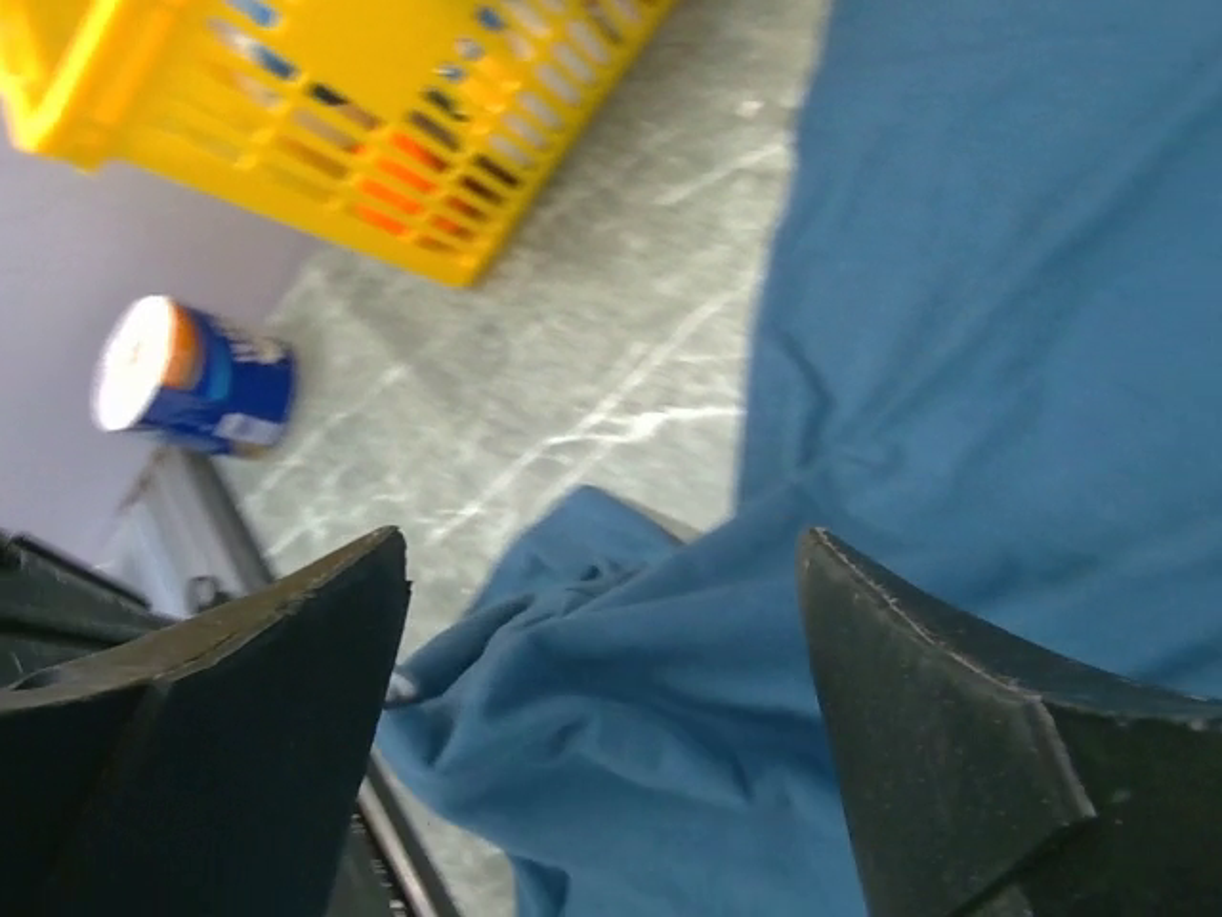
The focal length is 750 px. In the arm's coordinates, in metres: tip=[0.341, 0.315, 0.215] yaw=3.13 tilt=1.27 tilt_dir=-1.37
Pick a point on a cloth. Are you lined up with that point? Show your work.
Cloth: pixel (986, 386)
Where the gripper would land if lowered vertically: (885, 631)
Offset right in the picture ≈ 0.052 m
Offset up in the picture ≈ 0.094 m
Picture right, in the arm's axes = (cos(yaw), sin(yaw)) = (cos(3.13), sin(3.13)) = (-1.000, 0.012)
Picture up, in the arm's axes = (-sin(yaw), cos(yaw)) = (-0.012, -1.000)
Move = offset right × picture right + offset up × picture up = 0.052 × (-1.000, 0.012) + 0.094 × (-0.012, -1.000) = (-0.053, -0.093) m
Target = tip + move = (0.341, 0.315) + (-0.053, -0.093) = (0.288, 0.222) m
Length of the move = √((-0.053)² + (-0.093)²) = 0.107 m
Lined up (within 0.02 m)? 0.107 ≥ 0.02, so no
